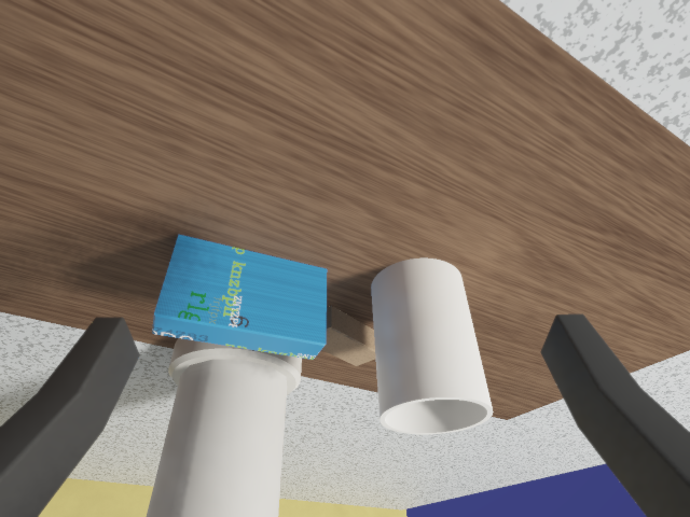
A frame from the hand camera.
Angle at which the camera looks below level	39°
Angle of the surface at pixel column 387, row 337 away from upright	0°
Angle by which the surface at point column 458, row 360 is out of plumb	0°
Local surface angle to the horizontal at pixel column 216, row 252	90°
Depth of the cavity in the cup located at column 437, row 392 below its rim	6.5 centimetres
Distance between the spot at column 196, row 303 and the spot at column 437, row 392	11.0 centimetres
